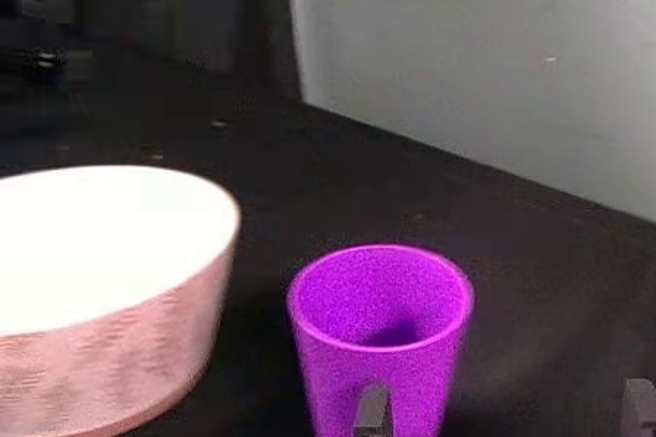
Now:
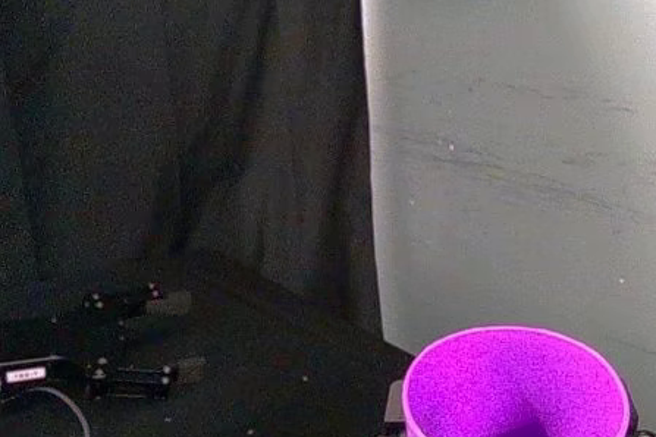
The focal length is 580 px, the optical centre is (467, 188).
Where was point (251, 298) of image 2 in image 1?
[158, 69]
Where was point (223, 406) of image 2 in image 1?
[125, 140]
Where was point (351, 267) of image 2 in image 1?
[271, 62]
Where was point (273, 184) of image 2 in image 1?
out of view
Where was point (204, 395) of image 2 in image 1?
[104, 132]
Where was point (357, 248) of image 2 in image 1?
[277, 41]
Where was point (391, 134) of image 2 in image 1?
out of view
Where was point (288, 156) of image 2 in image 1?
out of view
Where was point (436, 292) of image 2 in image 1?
[363, 92]
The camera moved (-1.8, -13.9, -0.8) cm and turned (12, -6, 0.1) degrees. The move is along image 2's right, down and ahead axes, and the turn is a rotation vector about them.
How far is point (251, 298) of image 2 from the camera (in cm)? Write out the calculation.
In image 1: (158, 69)
Lens distortion: small
Corrected for the turn = (158, 69) rotated by (-12, 6, -0.1) degrees = (237, 195)
Parallax in y = 195 - 298 = -103 px
Pixels from centre = 195 - 188 = 7 px
Depth = (focal length * move down - pixels from centre * move ahead) / parallax = (580 * (-13.9) - 7 * (-0.8)) / (-103) = (-8062 - (-5.6)) / (-103) = -8056.4 / (-103) = 78.2 cm
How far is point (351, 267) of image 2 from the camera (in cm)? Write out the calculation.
In image 1: (271, 62)
Lens distortion: small
Corrected for the turn = (271, 62) rotated by (-12, 6, -0.1) degrees = (340, 188)
Parallax in y = 188 - 267 = -79 px
Pixels from centre = 188 - 188 = 0 px
Depth = (focal length * move down - pixels from centre * move ahead) / parallax = (580 * (-13.9) - 0 * (-0.8)) / (-79) = (-8062 - 0) / (-79) = -8062 / (-79) = 102.1 cm
